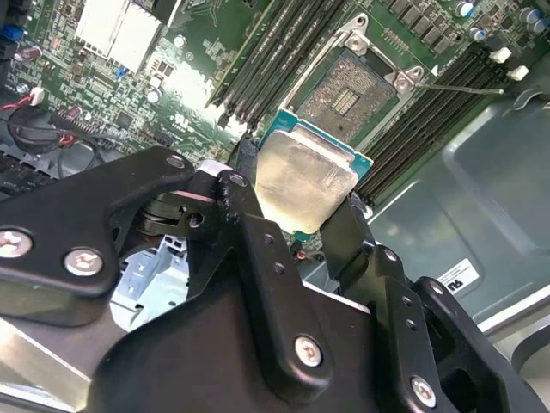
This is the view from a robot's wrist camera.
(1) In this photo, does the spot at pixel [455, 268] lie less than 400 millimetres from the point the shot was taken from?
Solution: Yes.
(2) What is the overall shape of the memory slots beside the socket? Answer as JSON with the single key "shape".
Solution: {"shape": "long and narrow"}
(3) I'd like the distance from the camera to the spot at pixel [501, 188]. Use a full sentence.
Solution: The spot at pixel [501, 188] sits 218 millimetres from the camera.
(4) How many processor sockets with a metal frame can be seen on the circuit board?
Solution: There is one processor socket with a metal frame.
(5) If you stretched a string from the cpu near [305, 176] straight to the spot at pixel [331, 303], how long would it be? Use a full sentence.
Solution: A straight line from the cpu near [305, 176] to the spot at pixel [331, 303] would be 65 millimetres long.
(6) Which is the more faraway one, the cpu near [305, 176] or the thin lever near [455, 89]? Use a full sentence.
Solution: Of the cpu near [305, 176] and the thin lever near [455, 89], the more distant from the viewpoint is the thin lever.
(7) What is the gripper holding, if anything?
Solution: The gripper is holding a computer processor with a silver metal top.
